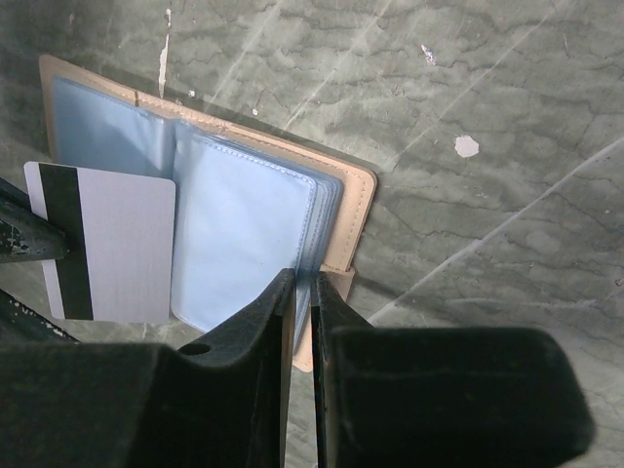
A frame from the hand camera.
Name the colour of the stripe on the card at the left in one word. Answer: Black
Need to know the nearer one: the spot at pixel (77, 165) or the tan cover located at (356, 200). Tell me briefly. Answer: Looks like the tan cover located at (356, 200).
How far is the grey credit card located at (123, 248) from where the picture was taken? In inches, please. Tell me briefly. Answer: Looks like 6.5 inches.
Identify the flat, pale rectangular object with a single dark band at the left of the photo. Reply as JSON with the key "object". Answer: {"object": "magnetic stripe card"}
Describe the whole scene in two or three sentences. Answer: An open tan holder with pale blue plastic sleeves lies on a grey, marble-patterned surface with a few pale scuffs. At the left, a dark tool grips a white card with a black stripe over the holder. Two black gripper fingers reach in from the bottom edge, their tips close to the sleeves.
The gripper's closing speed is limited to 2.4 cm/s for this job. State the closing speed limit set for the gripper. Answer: 2.4 cm/s
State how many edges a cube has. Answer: 12 edges
